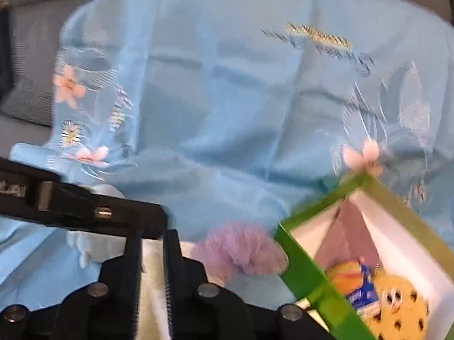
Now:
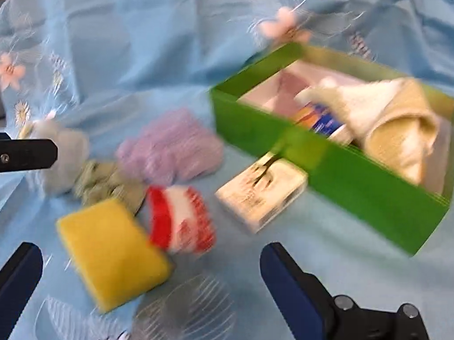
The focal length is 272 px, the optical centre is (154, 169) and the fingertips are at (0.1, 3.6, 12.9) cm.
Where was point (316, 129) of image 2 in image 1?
[355, 296]
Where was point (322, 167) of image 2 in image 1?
[342, 327]
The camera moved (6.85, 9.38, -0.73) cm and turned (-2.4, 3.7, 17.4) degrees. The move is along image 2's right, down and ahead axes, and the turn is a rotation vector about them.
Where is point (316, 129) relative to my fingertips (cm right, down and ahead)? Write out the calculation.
Same point in image 1: (355, 296)
Lens distortion: too large to triangulate
Estimated depth ~ 22.6 cm
Right of the camera ~ 15.6 cm
Down from the camera ~ -3.8 cm
Offset = (right, down, depth) - fingertips = (15.6, -3.8, 22.6) - (0.1, 3.6, 12.9) = (15.5, -7.4, 9.7) cm
Between the fingers? no
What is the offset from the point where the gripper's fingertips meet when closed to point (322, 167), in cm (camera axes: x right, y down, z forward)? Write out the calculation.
Same point in image 1: (342, 327)
Lens distortion: too large to triangulate
Estimated depth ~ 20.6 cm
Right of the camera ~ 14.8 cm
Down from the camera ~ -0.2 cm
Offset = (right, down, depth) - fingertips = (14.8, -0.2, 20.6) - (0.1, 3.6, 12.9) = (14.7, -3.8, 7.7) cm
Between the fingers? no
